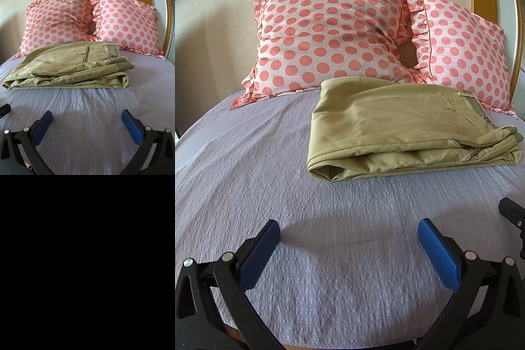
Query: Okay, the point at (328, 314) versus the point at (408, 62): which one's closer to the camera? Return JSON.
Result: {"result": "point at (328, 314)"}
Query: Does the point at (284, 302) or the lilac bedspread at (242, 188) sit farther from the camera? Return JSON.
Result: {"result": "lilac bedspread at (242, 188)"}
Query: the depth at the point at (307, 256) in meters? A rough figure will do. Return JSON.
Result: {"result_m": 0.10}
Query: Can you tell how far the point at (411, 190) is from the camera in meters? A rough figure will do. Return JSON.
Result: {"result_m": 0.14}
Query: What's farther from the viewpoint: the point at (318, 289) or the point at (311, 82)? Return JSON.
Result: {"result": "point at (311, 82)"}
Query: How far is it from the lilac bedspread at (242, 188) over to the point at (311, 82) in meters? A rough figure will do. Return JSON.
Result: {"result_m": 0.29}
